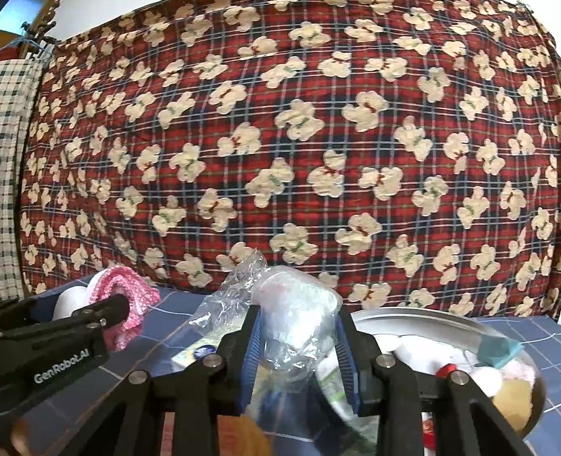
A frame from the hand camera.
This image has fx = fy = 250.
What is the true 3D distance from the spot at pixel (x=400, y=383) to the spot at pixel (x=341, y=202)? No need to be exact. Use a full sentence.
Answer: The distance of the spot at pixel (x=400, y=383) from the spot at pixel (x=341, y=202) is about 36 centimetres.
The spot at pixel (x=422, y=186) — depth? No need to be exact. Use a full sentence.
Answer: From the viewpoint of this photo, the spot at pixel (x=422, y=186) is 38 centimetres away.
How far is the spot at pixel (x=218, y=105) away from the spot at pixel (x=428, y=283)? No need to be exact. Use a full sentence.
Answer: The direct distance between the spot at pixel (x=218, y=105) and the spot at pixel (x=428, y=283) works out to 51 centimetres.
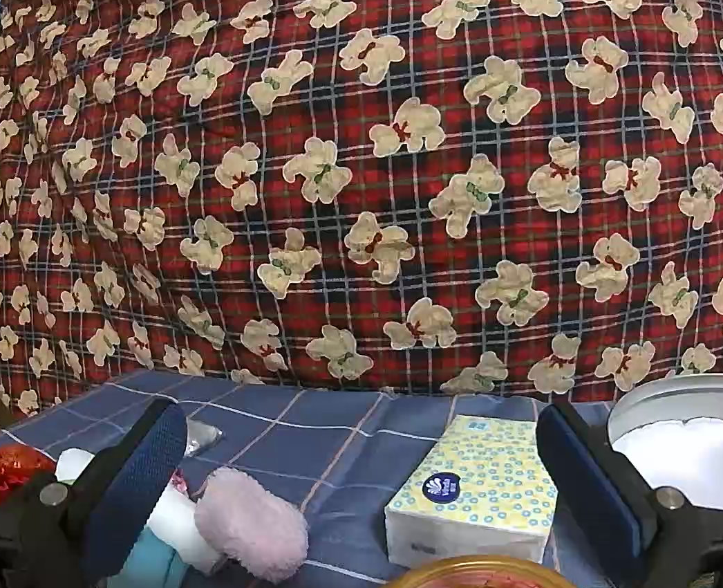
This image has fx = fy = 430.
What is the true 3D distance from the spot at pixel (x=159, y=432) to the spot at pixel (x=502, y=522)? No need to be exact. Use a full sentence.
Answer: The distance of the spot at pixel (x=159, y=432) from the spot at pixel (x=502, y=522) is about 18 centimetres.
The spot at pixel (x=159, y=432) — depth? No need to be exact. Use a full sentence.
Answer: From the viewpoint of this photo, the spot at pixel (x=159, y=432) is 9 centimetres away.
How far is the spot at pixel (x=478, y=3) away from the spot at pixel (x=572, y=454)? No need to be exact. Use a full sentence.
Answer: The direct distance between the spot at pixel (x=478, y=3) and the spot at pixel (x=572, y=454) works out to 46 centimetres.
